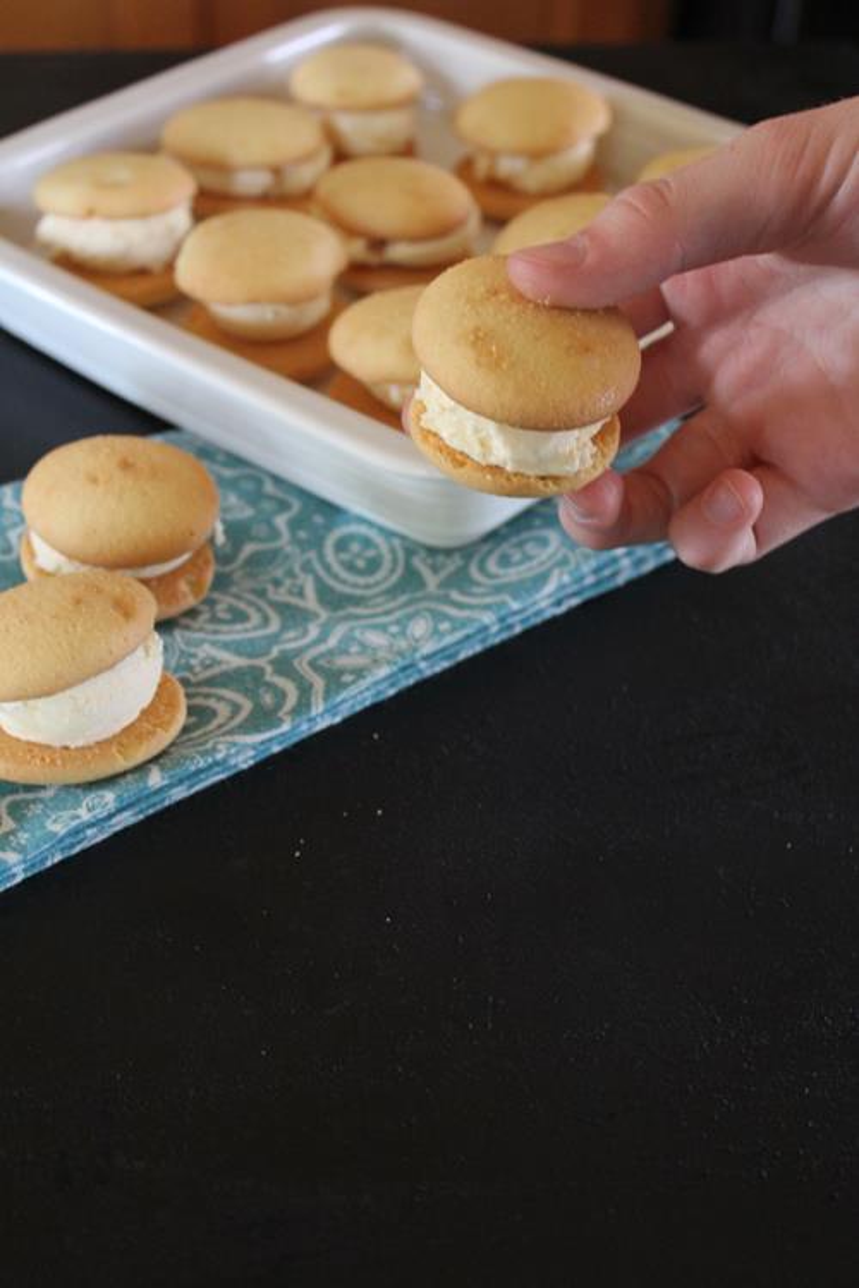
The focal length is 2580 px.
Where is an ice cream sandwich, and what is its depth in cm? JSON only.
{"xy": [517, 383], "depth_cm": 62.6}
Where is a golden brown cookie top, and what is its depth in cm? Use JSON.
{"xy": [392, 198], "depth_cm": 90.0}
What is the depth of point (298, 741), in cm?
69.8
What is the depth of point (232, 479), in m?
0.80
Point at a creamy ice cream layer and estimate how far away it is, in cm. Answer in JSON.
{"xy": [505, 437], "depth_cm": 64.9}
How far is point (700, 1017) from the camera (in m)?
0.63
